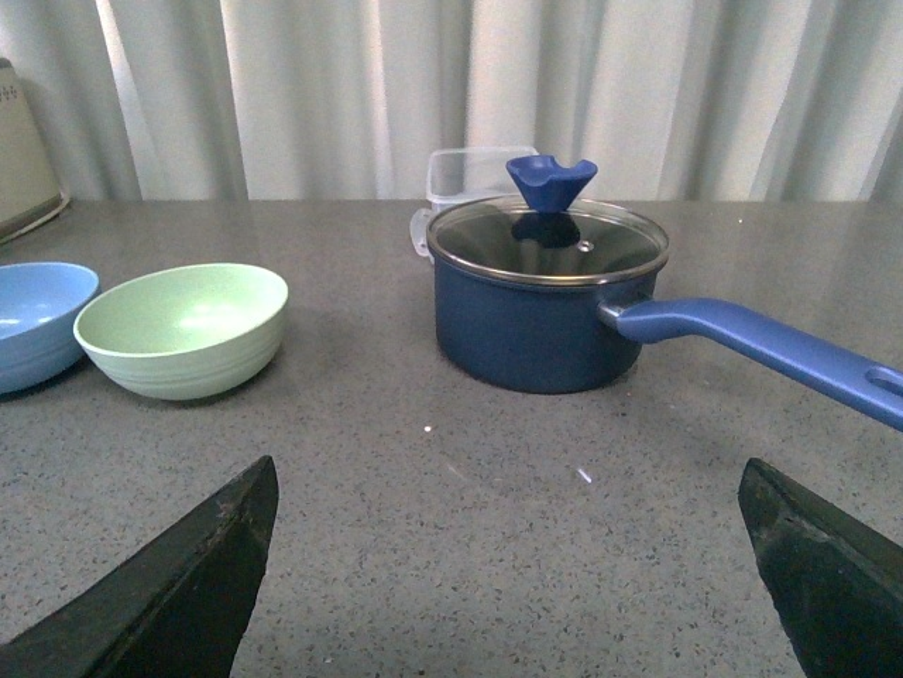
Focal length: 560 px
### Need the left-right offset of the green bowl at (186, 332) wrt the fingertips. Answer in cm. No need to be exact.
left 21

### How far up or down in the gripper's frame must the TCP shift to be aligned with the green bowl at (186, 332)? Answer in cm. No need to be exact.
down 14

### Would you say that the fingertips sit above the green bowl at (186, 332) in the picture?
no

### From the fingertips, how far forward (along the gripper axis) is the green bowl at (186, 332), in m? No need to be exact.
0.30

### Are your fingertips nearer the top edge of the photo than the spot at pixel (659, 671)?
yes

